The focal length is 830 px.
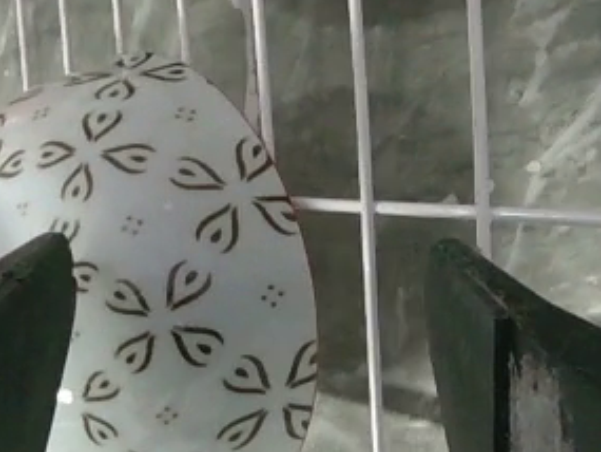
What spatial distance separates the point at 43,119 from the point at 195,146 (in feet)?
0.116

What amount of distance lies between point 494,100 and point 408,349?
0.228 feet

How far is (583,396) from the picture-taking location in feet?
0.263

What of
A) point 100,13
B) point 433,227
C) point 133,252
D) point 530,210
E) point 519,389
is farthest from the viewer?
point 100,13

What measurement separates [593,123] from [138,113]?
0.305 ft

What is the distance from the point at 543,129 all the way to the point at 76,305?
0.339 feet

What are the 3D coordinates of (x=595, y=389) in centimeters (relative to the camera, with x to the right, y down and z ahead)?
(2.8, 1.5, 8.1)

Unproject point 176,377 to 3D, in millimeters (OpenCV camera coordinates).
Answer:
(-23, 27, 152)

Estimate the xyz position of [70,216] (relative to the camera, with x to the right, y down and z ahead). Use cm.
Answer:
(-4.3, -0.2, 15.3)

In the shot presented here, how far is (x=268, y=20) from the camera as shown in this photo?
230 mm

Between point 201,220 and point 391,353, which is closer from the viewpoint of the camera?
point 201,220

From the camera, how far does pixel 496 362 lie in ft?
0.347

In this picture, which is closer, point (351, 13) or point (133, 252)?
point (133, 252)

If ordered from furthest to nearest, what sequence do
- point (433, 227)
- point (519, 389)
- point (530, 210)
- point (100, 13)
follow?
point (100, 13) → point (433, 227) → point (530, 210) → point (519, 389)

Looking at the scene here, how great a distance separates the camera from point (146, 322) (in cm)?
15.0

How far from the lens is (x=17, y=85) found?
341 millimetres

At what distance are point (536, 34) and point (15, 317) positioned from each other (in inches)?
4.77

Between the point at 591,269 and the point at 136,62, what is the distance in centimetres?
10.8

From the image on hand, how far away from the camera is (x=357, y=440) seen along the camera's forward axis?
0.237 m

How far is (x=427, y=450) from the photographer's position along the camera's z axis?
0.721 ft

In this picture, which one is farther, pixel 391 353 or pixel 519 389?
pixel 391 353

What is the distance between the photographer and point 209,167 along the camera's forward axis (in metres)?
0.156

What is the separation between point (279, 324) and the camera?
156 mm
